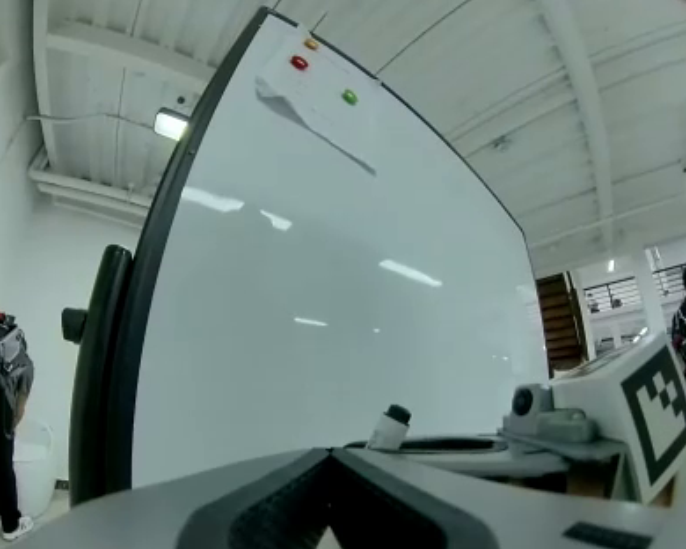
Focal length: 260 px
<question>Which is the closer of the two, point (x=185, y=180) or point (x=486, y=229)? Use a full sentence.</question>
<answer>Of point (x=185, y=180) and point (x=486, y=229), the lower depth value goes to point (x=185, y=180).</answer>
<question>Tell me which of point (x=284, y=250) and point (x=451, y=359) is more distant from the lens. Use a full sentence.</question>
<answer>Comparing point (x=284, y=250) with point (x=451, y=359), the object at greater depth is point (x=451, y=359).</answer>
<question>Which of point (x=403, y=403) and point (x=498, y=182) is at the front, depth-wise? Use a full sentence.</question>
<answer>Of point (x=498, y=182) and point (x=403, y=403), the one nearer the lens is point (x=403, y=403).</answer>
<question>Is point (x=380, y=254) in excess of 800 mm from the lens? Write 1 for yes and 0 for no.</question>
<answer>0</answer>
